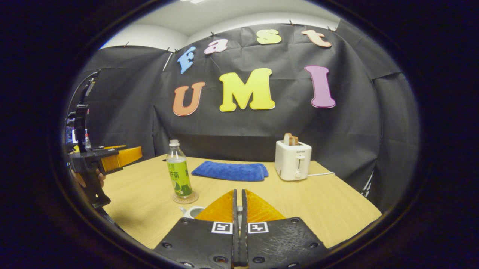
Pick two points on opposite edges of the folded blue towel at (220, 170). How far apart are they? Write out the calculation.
Actual size ≈ 37.3 cm
Endpoints: (194, 169), (268, 173)
Size in the image = √((268 - 194)² + (173 - 169)²) = 74 px
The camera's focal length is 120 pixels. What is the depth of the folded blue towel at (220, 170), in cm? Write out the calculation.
Depth = focal length · actual size / size in the image = 120 · 37.3 / 74 = 60.5 cm
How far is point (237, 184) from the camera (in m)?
0.478
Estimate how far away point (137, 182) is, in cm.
41.1
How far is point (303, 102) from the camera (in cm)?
57.9
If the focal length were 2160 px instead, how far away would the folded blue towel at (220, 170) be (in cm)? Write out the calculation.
Depth = focal length · actual size / size in the image = 2160 · 37.3 / 74 = 1088.8 cm
